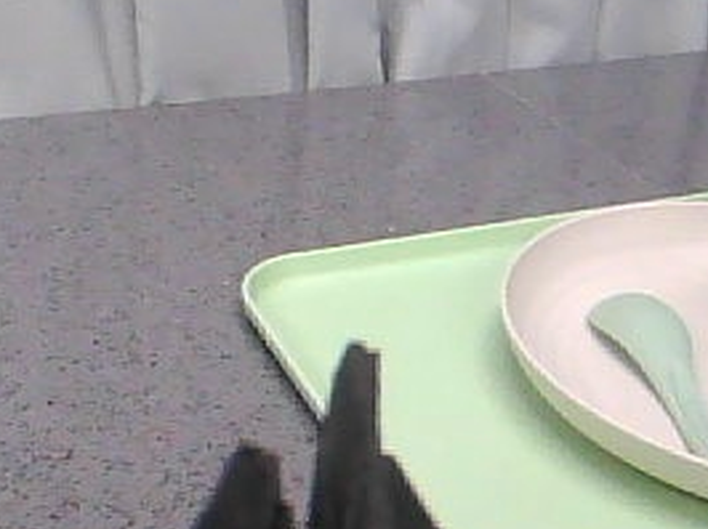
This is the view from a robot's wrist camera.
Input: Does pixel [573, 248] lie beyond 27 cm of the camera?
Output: Yes.
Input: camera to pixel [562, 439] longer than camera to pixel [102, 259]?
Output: No.
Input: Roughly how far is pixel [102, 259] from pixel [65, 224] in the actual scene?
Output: 4.4 cm.
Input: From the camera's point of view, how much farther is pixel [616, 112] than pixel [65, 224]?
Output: 17.8 cm.
